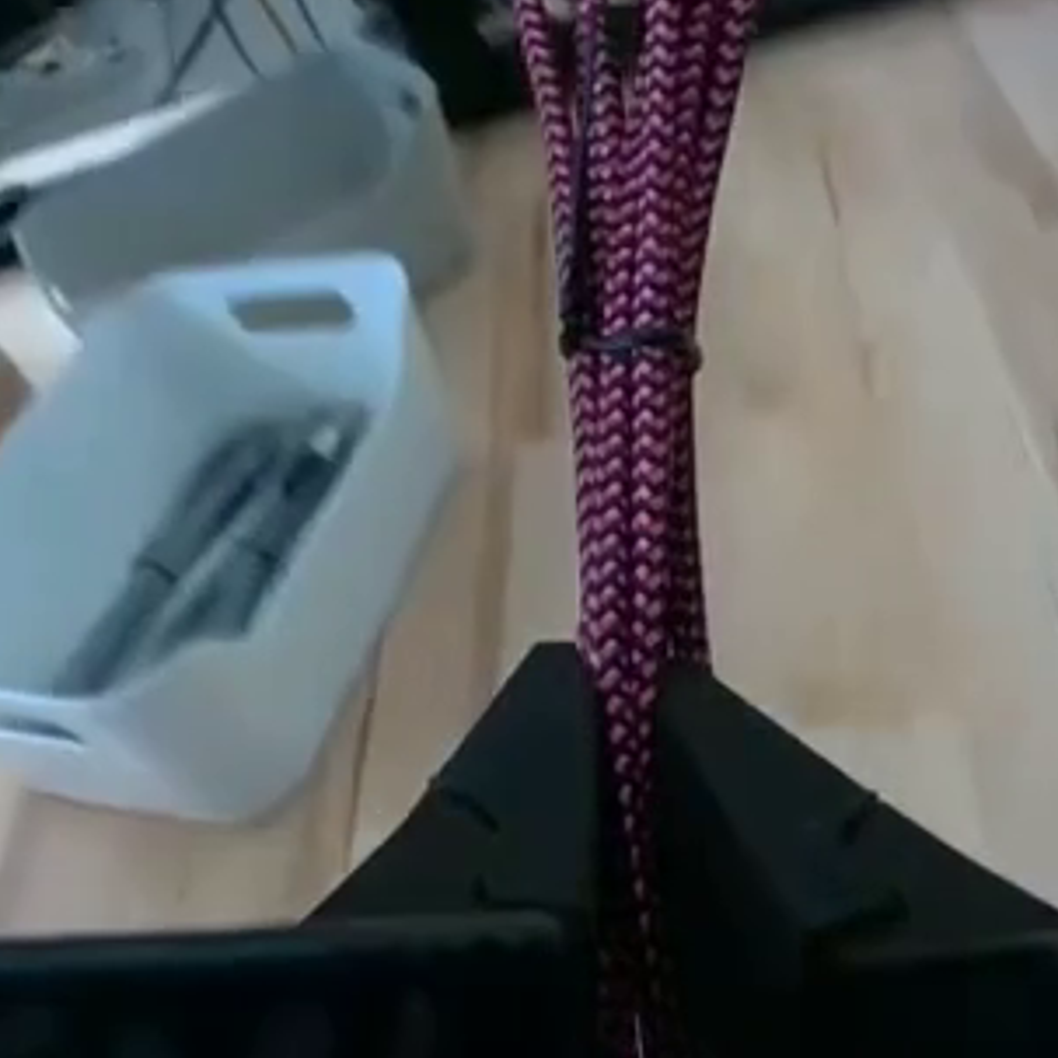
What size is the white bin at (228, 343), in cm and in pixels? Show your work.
True size ≈ 21.2 cm
Edge pixels: (28, 783), (351, 255)
Apparent size = sqrt((351 - 28)^2 + (783 - 255)^2) = 619 px
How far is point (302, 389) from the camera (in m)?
0.463
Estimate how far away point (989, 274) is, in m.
0.420
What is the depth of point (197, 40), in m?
3.592
